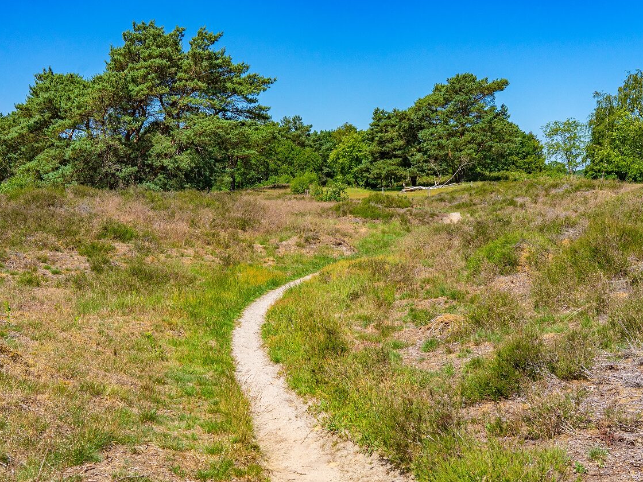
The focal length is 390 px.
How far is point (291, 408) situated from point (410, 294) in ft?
19.1

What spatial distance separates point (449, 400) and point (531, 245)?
7.90 m

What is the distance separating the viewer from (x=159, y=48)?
113 feet

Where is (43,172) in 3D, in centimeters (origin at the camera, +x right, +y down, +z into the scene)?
(-2179, -538, 2951)

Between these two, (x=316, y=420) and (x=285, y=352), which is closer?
(x=316, y=420)

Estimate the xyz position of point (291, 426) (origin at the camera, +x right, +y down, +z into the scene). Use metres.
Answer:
(-0.50, 3.11, 6.52)

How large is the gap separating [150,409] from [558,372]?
6.13 m

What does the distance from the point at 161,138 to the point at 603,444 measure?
34.3 meters

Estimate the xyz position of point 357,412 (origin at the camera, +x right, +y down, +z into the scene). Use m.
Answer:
(0.55, 2.69, 6.13)

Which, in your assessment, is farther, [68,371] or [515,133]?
[515,133]

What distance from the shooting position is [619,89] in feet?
179

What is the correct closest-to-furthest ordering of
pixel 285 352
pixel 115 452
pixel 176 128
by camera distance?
pixel 115 452 < pixel 285 352 < pixel 176 128

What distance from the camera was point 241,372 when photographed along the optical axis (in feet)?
28.4

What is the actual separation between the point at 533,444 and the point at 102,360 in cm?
723

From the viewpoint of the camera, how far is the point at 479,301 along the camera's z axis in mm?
9602

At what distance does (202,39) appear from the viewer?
3929 cm

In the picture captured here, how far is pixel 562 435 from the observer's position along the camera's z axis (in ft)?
14.7

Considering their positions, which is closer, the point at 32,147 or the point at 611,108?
the point at 32,147

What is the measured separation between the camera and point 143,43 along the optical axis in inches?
1429

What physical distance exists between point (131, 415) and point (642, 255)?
10794 millimetres

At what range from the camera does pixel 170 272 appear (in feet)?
48.8

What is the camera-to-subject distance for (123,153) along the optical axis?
30.6 m

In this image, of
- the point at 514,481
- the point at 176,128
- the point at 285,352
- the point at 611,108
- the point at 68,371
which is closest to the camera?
the point at 514,481
